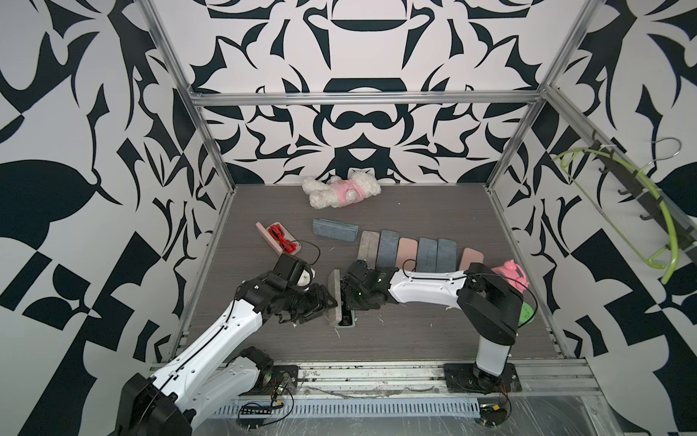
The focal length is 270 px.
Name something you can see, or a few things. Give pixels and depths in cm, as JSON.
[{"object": "empty grey teal case", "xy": [330, 229], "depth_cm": 99.9}, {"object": "grey case white glasses", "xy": [388, 239], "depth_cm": 101.2}, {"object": "pink case thin glasses", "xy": [407, 247], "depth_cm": 99.4}, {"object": "teal case yellow glasses", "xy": [369, 244], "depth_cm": 99.5}, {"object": "white pink plush toy", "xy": [334, 193], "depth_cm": 107.1}, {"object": "black connector with cables", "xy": [248, 410], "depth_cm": 73.5}]
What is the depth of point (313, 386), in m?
0.744
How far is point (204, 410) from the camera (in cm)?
48.6
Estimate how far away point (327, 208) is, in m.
1.055
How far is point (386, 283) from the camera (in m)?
0.644
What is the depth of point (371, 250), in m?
0.983
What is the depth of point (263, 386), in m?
0.669
